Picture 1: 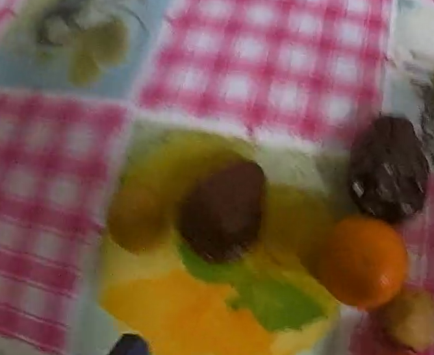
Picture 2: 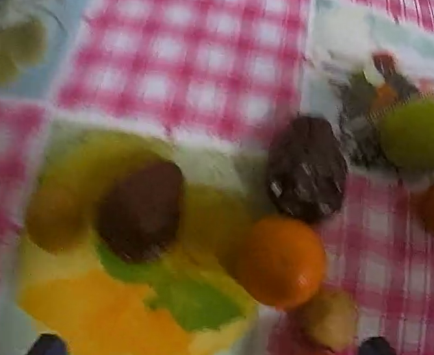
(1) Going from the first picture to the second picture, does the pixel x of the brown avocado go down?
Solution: yes
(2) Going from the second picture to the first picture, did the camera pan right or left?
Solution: left
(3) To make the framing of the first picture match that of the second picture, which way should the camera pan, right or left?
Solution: right
